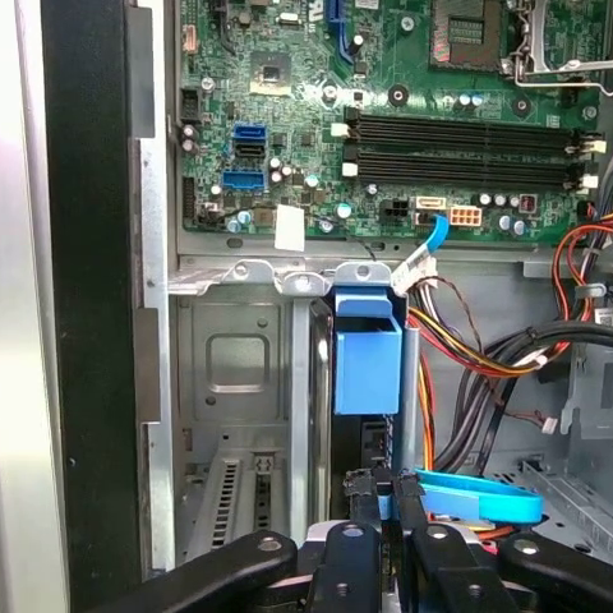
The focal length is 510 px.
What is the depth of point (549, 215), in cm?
31.4
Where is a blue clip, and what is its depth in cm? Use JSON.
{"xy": [471, 498], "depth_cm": 16.2}
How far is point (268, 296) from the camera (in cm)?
30.7
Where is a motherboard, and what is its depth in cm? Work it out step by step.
Position in the image: (376, 115)
Edges: (178, 114), (595, 123)
Size in the image = √((595 − 178)² + (123 − 114)²) = 417 px
Real size ≈ 24.7 cm
Depth = focal length × real size / size in the image = 510 × 24.7 / 417 = 30.2 cm
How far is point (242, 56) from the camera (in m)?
0.277
